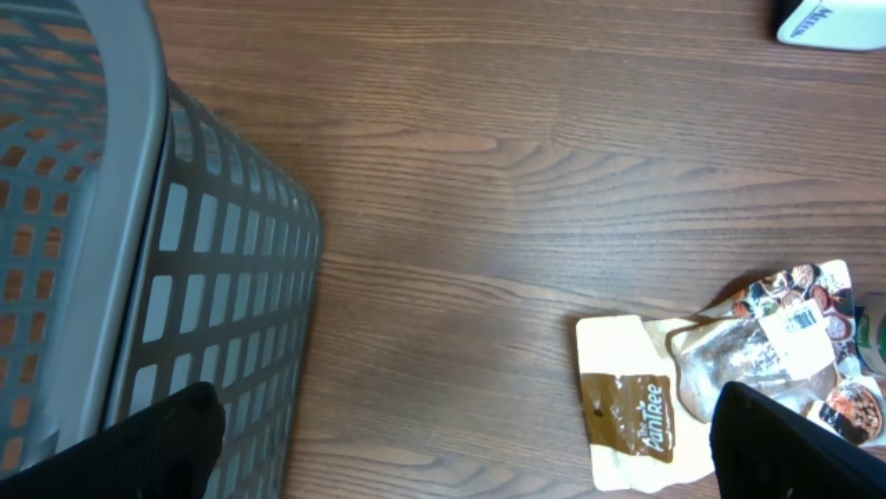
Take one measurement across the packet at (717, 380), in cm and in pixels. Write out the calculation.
Physical span ~ 20.0 cm
Endpoints: (585, 414), (855, 346)
Span in pixels = sqrt((855 - 585)**2 + (414 - 346)**2) = 278 px
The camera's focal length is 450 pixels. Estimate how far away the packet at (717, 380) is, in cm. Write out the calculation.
Depth = focal length * physical span / span in pixels = 450 * 20.0 / 278 = 32.4 cm
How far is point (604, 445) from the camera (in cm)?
36.7
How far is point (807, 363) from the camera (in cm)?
32.6
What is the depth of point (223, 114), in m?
0.432
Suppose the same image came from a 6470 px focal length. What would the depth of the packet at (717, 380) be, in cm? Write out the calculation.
Depth = focal length * physical span / span in pixels = 6470 * 20.0 / 278 = 465.5 cm
